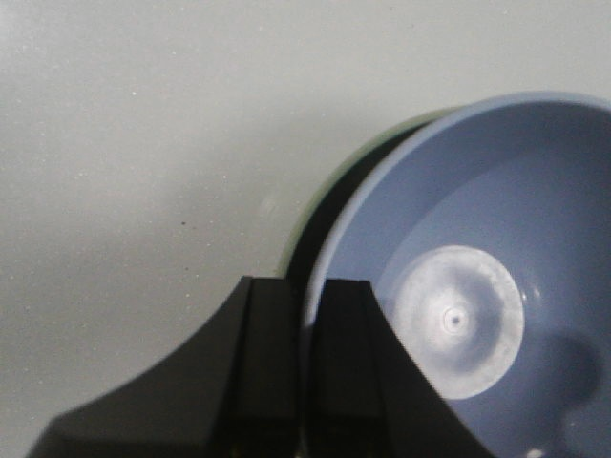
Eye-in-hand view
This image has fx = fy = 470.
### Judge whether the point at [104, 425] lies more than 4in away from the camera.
no

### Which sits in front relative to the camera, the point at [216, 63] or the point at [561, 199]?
the point at [561, 199]

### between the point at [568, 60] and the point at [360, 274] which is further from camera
the point at [568, 60]

